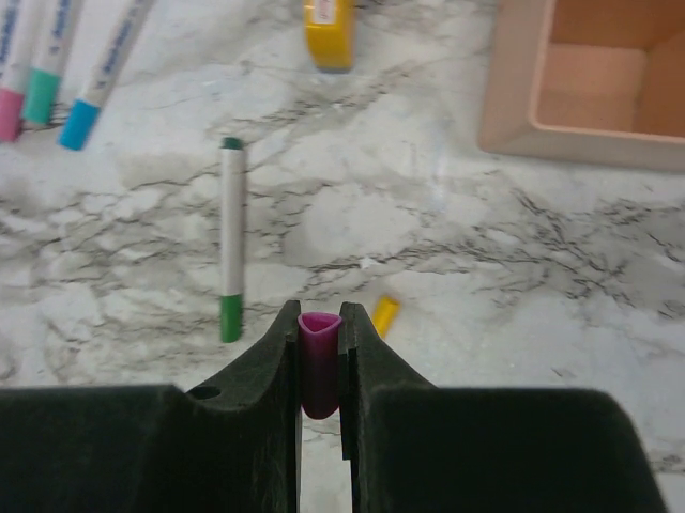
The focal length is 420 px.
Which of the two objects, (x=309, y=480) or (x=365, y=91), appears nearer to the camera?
(x=365, y=91)

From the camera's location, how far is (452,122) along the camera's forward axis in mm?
237

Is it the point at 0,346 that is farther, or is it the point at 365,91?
the point at 0,346

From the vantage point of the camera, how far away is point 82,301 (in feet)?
0.895

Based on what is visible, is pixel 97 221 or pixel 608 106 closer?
pixel 608 106

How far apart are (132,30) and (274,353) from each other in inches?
9.27

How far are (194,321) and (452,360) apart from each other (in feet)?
0.537

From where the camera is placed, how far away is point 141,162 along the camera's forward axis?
0.837ft

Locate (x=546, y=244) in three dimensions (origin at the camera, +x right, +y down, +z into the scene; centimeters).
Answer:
(11.7, -0.8, 24.2)

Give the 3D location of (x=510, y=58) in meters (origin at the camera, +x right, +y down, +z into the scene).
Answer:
(0.074, -0.090, 0.187)

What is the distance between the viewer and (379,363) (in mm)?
90

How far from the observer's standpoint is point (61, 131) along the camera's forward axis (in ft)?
0.841

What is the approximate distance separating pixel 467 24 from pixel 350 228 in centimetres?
12.9

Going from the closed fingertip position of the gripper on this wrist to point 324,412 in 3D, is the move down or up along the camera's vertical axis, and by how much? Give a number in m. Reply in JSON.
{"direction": "down", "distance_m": 0.027}

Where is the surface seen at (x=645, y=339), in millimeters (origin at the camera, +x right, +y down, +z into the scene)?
(178, 48, 245)

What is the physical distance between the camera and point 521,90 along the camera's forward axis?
0.534 ft

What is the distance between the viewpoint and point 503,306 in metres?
0.250

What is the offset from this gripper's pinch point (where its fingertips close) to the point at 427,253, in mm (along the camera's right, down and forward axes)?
(56, -21, 100)

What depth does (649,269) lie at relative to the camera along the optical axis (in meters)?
0.239

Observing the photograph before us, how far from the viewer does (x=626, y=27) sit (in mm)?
203

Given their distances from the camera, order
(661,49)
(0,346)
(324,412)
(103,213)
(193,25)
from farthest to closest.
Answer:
(0,346) > (103,213) > (193,25) > (661,49) > (324,412)

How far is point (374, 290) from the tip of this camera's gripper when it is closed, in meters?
0.109

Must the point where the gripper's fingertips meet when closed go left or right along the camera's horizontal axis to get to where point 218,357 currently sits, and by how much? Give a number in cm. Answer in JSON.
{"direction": "left", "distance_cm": 7.4}

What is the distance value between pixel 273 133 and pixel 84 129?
0.377 ft

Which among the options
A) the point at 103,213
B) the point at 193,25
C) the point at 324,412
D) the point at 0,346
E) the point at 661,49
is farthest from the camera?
the point at 0,346

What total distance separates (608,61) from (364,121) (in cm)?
13.4

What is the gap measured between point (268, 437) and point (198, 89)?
0.765 feet
